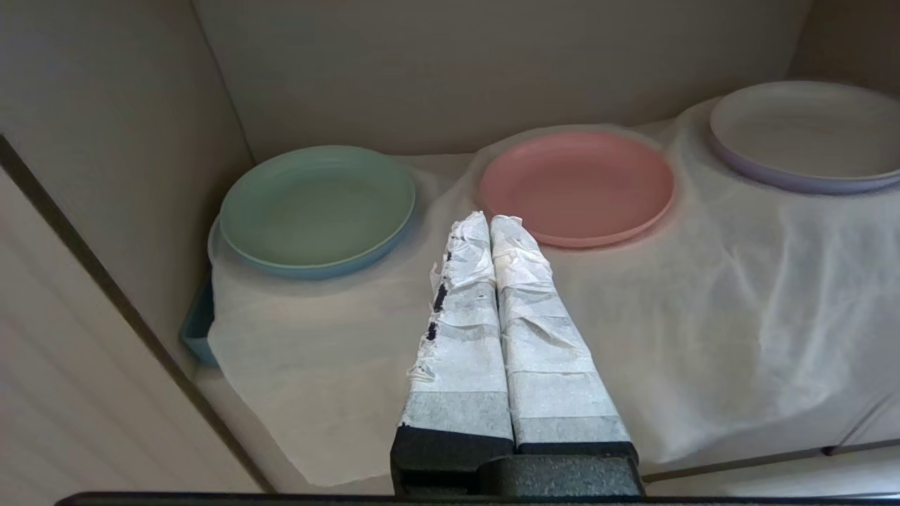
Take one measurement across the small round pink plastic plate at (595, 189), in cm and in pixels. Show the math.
Physical size ≈ 20.0 cm
Opposite edges: (479, 194), (674, 186)
Apparent size = sqrt((674 - 479)^2 + (194 - 186)^2) = 195 px
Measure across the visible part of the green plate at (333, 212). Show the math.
Physical size ≈ 19.0 cm
Opposite edges: (219, 212), (413, 212)
Apparent size = 413 - 219 = 194 px
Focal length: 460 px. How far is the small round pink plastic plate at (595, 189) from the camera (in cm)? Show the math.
Distance from the camera = focal length * physical size / apparent size = 460 * 20.0 / 195 = 47.2 cm
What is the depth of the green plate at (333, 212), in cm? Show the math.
Distance from the camera = focal length * physical size / apparent size = 460 * 19.0 / 194 = 45.1 cm
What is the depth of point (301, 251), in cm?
44.1
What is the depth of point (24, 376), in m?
0.35
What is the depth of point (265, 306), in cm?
39.7
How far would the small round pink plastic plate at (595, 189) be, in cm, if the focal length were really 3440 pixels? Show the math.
Distance from the camera = focal length * physical size / apparent size = 3440 * 20.0 / 195 = 352.8 cm
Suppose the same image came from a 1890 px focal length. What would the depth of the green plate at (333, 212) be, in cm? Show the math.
Distance from the camera = focal length * physical size / apparent size = 1890 * 19.0 / 194 = 185.1 cm
